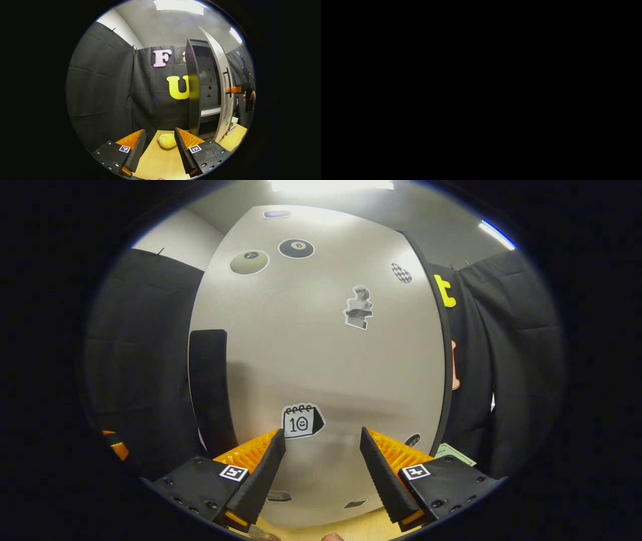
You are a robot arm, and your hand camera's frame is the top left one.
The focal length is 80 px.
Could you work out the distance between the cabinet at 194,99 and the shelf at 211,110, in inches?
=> 7 inches.
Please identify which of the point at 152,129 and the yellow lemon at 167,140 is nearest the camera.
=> The yellow lemon at 167,140.
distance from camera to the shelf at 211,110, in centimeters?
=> 53 centimeters.
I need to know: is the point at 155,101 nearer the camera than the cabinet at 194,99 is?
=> No.
